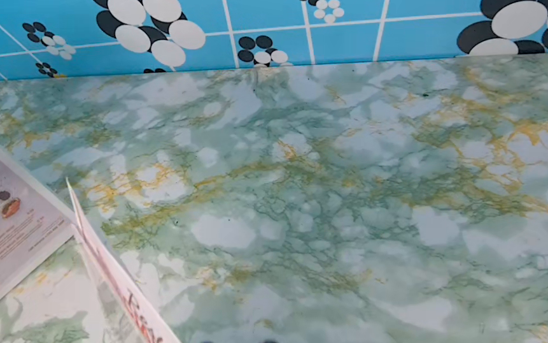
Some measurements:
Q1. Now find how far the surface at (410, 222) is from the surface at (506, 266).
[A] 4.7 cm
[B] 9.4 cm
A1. B

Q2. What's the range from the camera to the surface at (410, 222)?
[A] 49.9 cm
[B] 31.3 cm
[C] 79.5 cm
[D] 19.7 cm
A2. A

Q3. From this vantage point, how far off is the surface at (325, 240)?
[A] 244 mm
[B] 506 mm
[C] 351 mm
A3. B

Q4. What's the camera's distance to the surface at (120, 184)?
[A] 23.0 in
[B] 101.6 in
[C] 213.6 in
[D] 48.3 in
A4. A

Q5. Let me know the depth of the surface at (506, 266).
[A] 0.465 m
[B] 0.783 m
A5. A

